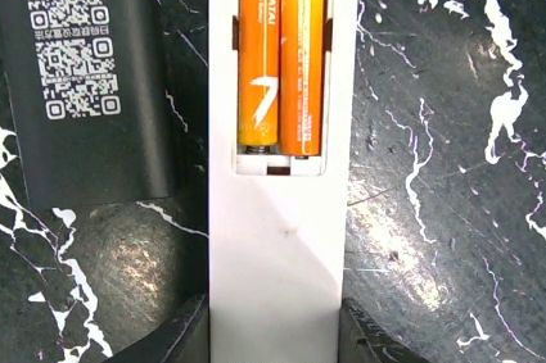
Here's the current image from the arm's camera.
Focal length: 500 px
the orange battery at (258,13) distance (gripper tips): 8 centimetres
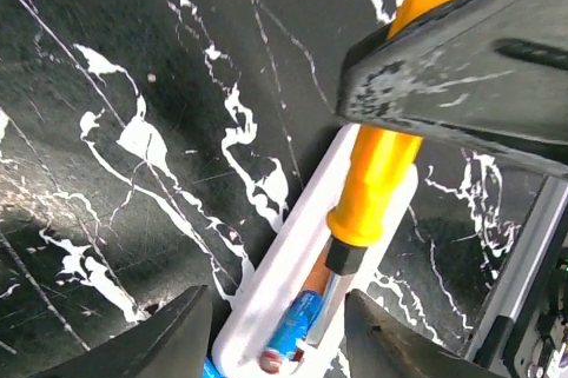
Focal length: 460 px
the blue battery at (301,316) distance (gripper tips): 4 centimetres
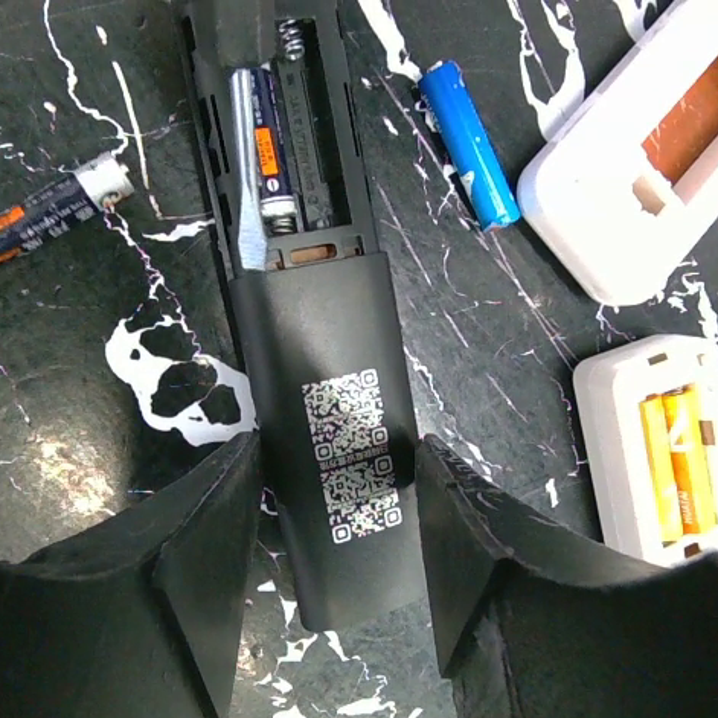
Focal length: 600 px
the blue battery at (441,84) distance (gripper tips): 9 centimetres
